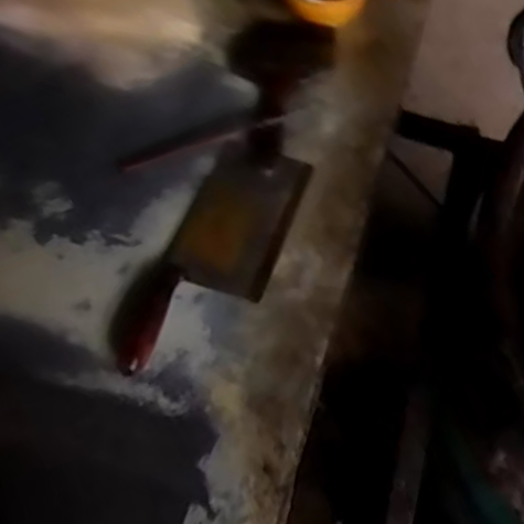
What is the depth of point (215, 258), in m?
0.717
